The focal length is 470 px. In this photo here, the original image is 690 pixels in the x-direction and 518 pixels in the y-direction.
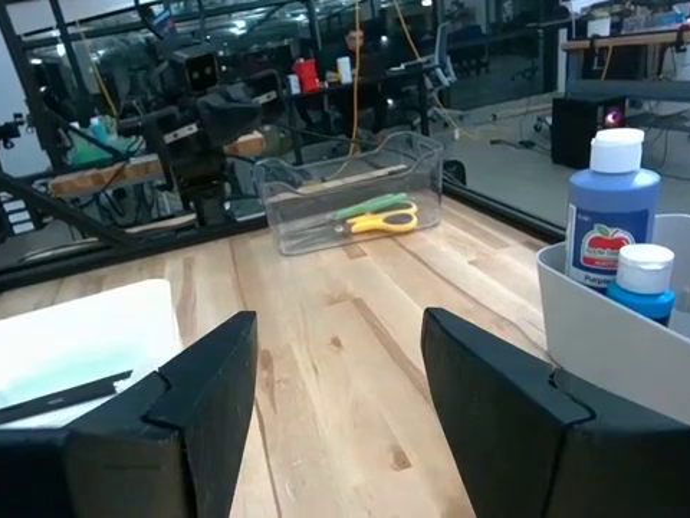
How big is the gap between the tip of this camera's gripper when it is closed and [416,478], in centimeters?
23.6

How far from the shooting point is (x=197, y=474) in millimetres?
64

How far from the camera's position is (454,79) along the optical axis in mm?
4569

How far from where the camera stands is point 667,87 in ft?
9.863

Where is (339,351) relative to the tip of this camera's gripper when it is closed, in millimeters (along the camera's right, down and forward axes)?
(-7, 67, 322)

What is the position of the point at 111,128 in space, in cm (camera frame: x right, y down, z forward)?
(-98.5, -54.8, 188.5)

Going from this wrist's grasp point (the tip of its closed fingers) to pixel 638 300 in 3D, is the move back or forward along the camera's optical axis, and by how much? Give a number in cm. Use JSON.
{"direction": "forward", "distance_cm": 18.7}

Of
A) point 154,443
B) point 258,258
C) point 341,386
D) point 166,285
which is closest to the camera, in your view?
point 154,443

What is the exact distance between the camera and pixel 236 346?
8.5 cm

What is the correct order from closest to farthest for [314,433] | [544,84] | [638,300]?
[638,300] → [314,433] → [544,84]

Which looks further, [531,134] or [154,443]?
[531,134]

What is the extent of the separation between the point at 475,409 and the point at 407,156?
24.71 inches

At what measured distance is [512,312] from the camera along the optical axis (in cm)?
45.1

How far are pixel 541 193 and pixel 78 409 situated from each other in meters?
3.111

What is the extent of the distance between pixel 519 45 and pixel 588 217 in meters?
4.884

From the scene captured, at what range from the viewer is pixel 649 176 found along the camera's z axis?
307mm

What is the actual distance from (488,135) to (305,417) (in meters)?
4.618

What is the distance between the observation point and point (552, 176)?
3.350 meters

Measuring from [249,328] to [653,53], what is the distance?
405.1 centimetres

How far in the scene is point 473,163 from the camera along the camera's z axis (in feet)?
12.879

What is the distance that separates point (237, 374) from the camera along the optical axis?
0.274ft

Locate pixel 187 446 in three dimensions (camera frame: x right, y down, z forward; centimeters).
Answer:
(-2.1, 2.5, 6.0)

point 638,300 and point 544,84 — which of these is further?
point 544,84

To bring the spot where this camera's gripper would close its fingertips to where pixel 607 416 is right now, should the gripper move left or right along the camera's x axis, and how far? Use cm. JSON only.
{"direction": "right", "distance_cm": 3.2}

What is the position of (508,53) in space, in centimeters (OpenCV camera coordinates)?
(153.7, -194.5, 454.8)

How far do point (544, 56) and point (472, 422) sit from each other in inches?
206.84

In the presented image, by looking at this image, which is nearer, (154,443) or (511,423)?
(154,443)
